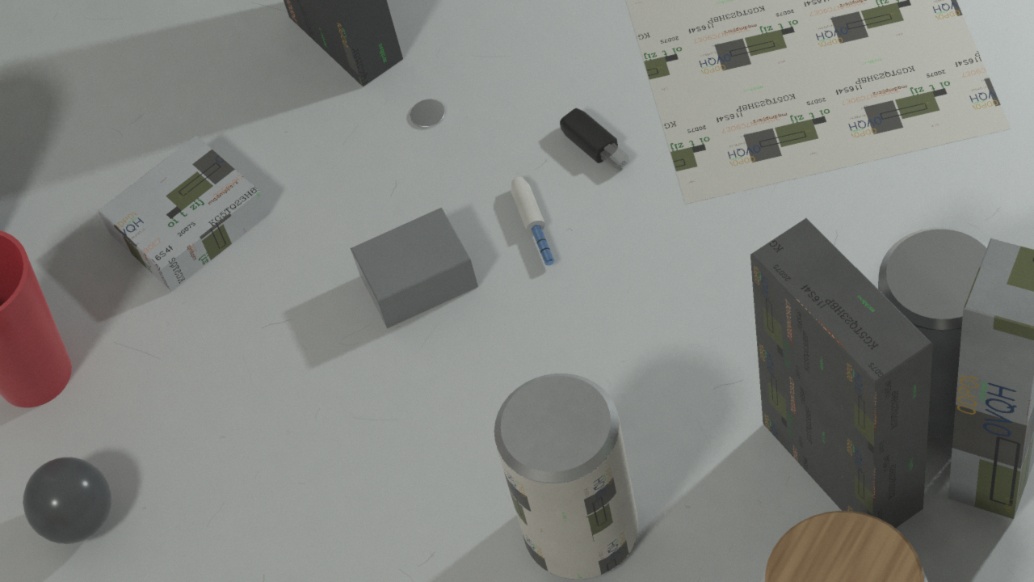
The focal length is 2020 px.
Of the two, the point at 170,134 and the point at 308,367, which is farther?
the point at 170,134

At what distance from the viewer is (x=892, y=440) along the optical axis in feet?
3.41

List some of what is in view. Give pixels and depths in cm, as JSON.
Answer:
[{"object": "coin", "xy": [427, 113], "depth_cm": 133.9}]

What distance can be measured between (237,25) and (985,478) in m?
0.62

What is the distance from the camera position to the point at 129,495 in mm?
1207

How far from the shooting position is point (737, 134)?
129.6 centimetres

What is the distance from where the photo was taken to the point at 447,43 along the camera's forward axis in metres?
1.37

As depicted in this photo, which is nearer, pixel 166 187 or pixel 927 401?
pixel 927 401

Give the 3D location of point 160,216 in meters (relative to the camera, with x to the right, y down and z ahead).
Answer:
(-0.228, -0.048, 1.290)

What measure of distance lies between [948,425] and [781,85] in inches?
11.12

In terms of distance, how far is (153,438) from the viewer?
1.23 meters

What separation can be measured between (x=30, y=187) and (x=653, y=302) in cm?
43.5

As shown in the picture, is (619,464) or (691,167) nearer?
(619,464)

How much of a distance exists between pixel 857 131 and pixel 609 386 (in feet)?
0.79

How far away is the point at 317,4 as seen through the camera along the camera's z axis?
1.33 m

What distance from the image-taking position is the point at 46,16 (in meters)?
1.44

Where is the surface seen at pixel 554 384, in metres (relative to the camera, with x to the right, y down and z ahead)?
(0.020, 0.049, 1.066)

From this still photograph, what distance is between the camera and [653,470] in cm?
116.8
